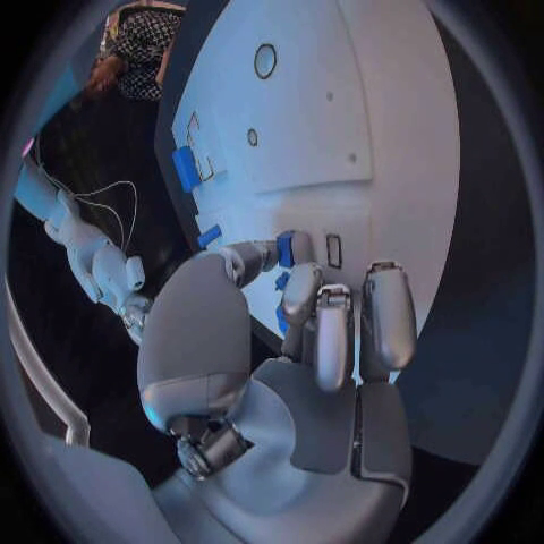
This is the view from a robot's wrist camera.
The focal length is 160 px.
Would you say the spot at (181, 162) sits under 8 cm away from the camera?
a) No
b) Yes
-> a
Quick sanity check: the spot at (257, 205) more than 20 cm out from the camera?
a) No
b) Yes
-> a
which of the task board seen at (374, 136) and the spot at (213, 201) does the camera see from farther away
a) the spot at (213, 201)
b) the task board seen at (374, 136)
-> a
Estimate how far the spot at (274, 117) lies from the task board seen at (374, 136) in the physical scene.
a) 10.4 cm
b) 6.8 cm
-> b
Range to the spot at (405, 253)?
a) 7.7 cm
b) 5.1 cm
c) 11.5 cm
d) 17.4 cm
-> a
Is the camera more than 4 cm away from the spot at (387, 227)?
a) Yes
b) No
-> a
the depth at the spot at (274, 117)?
a) 16.3 cm
b) 8.9 cm
c) 54.7 cm
d) 29.8 cm
-> b
